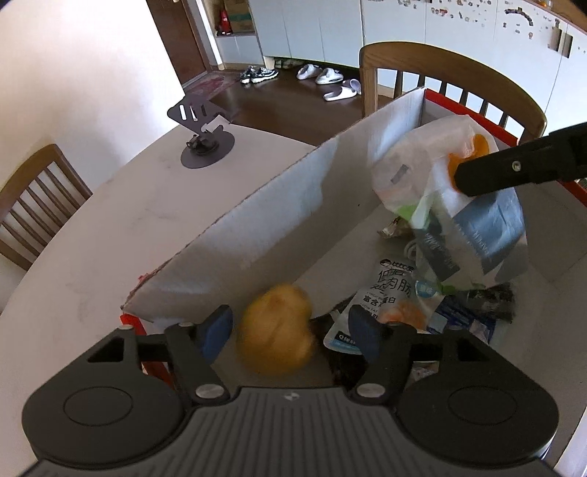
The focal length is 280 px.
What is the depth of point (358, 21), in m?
1.258
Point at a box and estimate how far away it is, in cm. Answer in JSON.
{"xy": [237, 20], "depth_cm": 175.1}
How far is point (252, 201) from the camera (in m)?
0.143
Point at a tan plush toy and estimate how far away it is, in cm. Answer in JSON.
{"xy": [274, 338], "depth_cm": 16.7}
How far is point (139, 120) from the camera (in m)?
0.897
